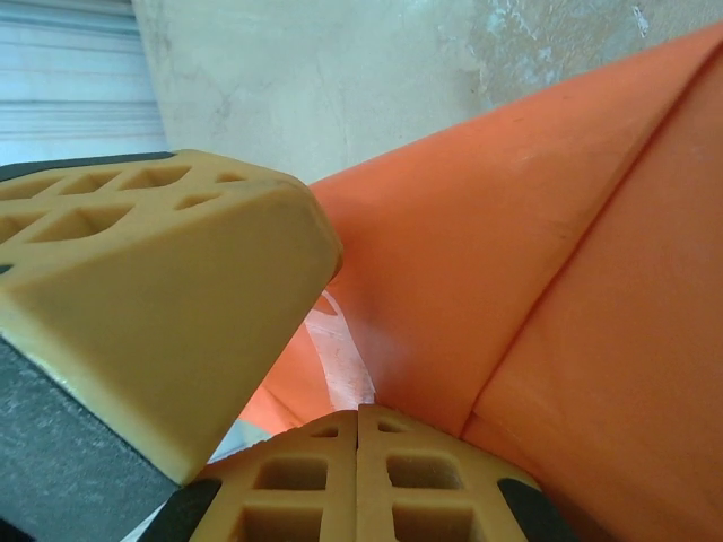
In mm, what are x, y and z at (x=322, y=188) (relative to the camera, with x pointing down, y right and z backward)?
(-16, -7, -90)

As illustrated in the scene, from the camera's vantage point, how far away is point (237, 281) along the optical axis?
2.25 inches

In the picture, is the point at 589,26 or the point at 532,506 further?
the point at 589,26

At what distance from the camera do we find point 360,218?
0.246 ft

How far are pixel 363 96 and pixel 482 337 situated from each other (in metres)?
0.26

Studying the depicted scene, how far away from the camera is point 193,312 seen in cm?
5.4

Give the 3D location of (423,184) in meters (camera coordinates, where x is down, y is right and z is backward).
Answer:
(-0.012, 0.009, -0.064)

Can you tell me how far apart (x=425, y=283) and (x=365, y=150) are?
24.7 cm

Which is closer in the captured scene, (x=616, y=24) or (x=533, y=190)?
(x=533, y=190)

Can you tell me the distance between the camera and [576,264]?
0.05 metres

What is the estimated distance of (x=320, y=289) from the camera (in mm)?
65

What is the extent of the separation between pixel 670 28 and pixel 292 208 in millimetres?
175

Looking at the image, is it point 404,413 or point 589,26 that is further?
point 589,26

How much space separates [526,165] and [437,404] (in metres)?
0.04

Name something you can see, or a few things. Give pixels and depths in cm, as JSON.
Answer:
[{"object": "orange paper", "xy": [508, 259], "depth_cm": 5.5}]

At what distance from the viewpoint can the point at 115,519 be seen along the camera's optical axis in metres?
0.06

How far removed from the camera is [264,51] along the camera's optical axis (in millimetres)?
370

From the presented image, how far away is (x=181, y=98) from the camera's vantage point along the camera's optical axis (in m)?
0.54
